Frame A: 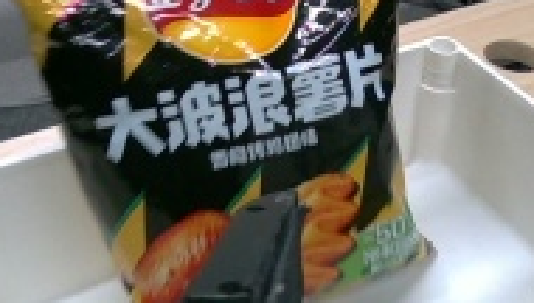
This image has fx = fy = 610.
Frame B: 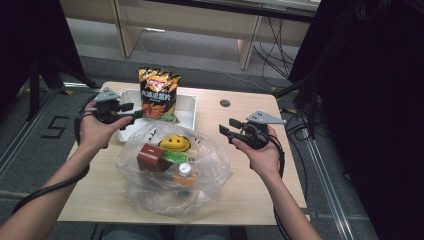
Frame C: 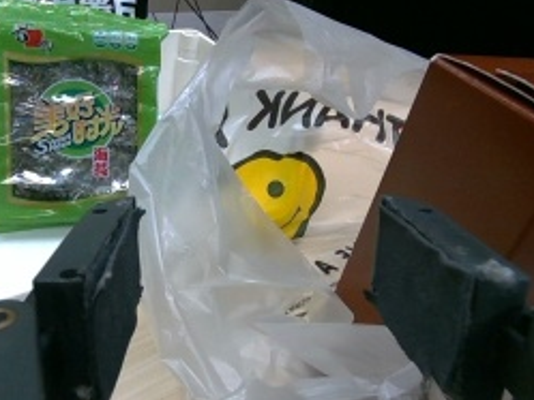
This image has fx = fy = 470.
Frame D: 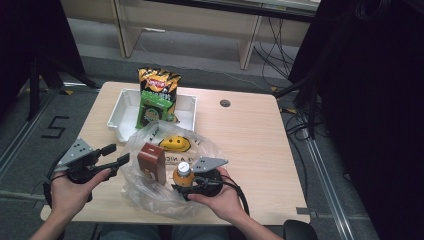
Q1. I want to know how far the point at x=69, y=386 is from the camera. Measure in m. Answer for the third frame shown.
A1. Estimated at 0.071 metres.

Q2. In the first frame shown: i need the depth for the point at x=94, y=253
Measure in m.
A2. Close to 0.313 metres.

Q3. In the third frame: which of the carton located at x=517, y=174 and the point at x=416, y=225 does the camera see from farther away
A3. The carton located at x=517, y=174 sits farther back.

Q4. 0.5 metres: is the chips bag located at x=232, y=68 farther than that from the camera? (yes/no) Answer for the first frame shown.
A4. No

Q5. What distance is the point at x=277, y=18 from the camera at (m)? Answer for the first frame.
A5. The camera is 0.230 metres from the point at x=277, y=18.

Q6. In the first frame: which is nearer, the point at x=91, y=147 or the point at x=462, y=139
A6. The point at x=91, y=147 is closer.

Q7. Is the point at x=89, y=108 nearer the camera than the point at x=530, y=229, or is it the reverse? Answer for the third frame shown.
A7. Pretty sure it's the point at x=530, y=229.

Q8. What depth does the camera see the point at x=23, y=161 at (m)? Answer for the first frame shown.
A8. I'd say 0.277 metres.

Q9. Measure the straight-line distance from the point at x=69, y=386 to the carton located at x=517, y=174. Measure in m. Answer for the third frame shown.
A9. approx 0.102 metres

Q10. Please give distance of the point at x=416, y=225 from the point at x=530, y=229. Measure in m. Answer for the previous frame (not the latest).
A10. 0.037 metres

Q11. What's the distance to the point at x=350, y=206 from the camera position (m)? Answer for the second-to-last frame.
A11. Somewhere near 0.364 metres.

